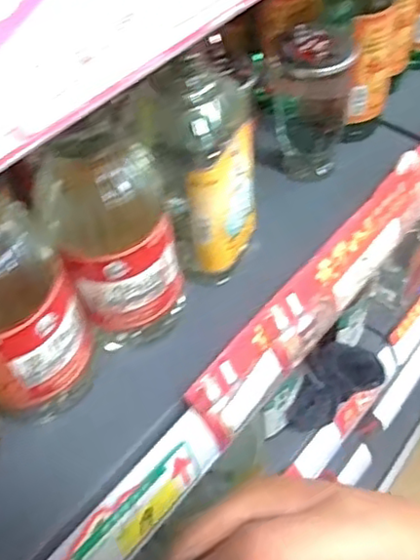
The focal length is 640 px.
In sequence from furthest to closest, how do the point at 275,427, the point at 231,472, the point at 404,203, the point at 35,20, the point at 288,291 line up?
the point at 275,427, the point at 231,472, the point at 404,203, the point at 288,291, the point at 35,20

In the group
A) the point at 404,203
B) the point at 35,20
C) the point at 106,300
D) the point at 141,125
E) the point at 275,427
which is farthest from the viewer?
the point at 275,427

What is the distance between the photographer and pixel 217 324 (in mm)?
521

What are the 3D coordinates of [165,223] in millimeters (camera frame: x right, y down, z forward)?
(-27, -35, 389)

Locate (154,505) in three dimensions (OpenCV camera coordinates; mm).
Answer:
(-33, 136, 398)

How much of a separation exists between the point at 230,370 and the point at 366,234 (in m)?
0.16

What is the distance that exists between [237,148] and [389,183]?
163mm

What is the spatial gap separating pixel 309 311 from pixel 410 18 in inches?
10.87

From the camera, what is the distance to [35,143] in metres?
0.18

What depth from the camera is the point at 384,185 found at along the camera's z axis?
0.50 metres

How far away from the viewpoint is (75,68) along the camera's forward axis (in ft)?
0.58

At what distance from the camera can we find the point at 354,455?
3.362 ft

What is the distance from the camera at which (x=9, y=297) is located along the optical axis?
1.173 ft

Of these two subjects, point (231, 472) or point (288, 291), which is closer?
point (288, 291)

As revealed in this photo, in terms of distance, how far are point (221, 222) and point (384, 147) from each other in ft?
0.70

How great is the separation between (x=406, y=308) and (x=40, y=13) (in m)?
0.72

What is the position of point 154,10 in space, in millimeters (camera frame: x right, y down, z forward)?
(-16, -81, 187)

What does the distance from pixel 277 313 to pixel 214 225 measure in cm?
7.7

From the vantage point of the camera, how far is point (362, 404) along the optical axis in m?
0.77

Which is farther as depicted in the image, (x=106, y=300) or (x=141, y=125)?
(x=106, y=300)

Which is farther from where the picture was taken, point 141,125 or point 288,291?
point 288,291

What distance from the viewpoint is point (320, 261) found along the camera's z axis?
46.1 cm

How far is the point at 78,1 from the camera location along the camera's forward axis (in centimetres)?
17.4
